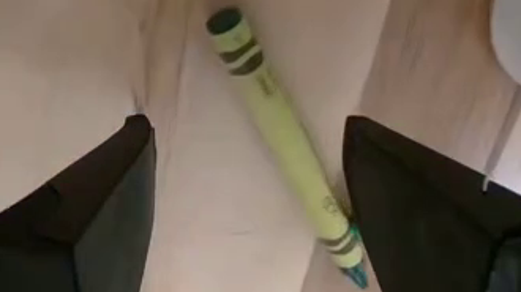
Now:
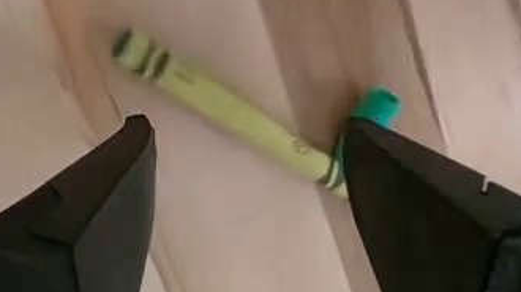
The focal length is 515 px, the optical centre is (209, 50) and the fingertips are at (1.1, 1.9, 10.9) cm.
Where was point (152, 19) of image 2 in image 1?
[262, 17]
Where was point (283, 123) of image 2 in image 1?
[327, 176]
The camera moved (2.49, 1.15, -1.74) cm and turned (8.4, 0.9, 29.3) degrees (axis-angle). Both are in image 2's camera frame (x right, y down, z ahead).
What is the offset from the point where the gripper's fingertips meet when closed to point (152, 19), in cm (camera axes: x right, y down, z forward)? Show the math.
Match in image 1: (262, 17)
Lens distortion: small
Without the rotation = (262, 17) rotated by (-8.4, -0.9, -29.3) degrees = (250, 70)
Parallax in x = 250 − 152 = 98 px
Pixels from centre = 250 − 209 = 41 px
Depth = (focal length × move right − pixels from centre × move ahead) / parallax = (515 × 2.49 − 41 × (-1.74)) / 98 = (1282.35 − (-71.34)) / 98 = 1353.69 / 98 = 13.8 cm
Right of the camera = (x − centre x) × depth / focal length = (152 − 209) × 13.8 / 515 = -1.5 cm
Down from the camera = (y − centre y) × depth / focal length = (19 − 50) × 13.8 / 515 = -0.8 cm
Offset = (right, down, depth) − fingertips = (-1.5, -0.8, 13.8) − (1.1, 1.9, 10.9) = (-2.6, -2.7, 2.9) cm
Between the fingers? no
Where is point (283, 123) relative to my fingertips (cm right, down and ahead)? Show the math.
Match in image 1: (327, 176)
Lens distortion: small
Without the rotation = (327, 176) rotated by (-8.4, -0.9, -29.3) degrees = (390, 179)
Parallax in x = 390 − 283 = 107 px
Pixels from centre = 390 − 209 = 181 px
Depth = (focal length × move right − pixels from centre × move ahead) / parallax = (515 × 2.49 − 181 × (-1.74)) / 107 = (1282.35 − (-314.94)) / 107 = 1597.29 / 107 = 14.9 cm
Right of the camera = (x − centre x) × depth / focal length = (283 − 209) × 14.9 / 515 = 2.1 cm
Down from the camera = (y − centre y) × depth / focal length = (123 − 50) × 14.9 / 515 = 2.1 cm
Offset = (right, down, depth) − fingertips = (2.1, 2.1, 14.9) − (1.1, 1.9, 10.9) = (1.0, 0.2, 4.0) cm
Between the fingers? no
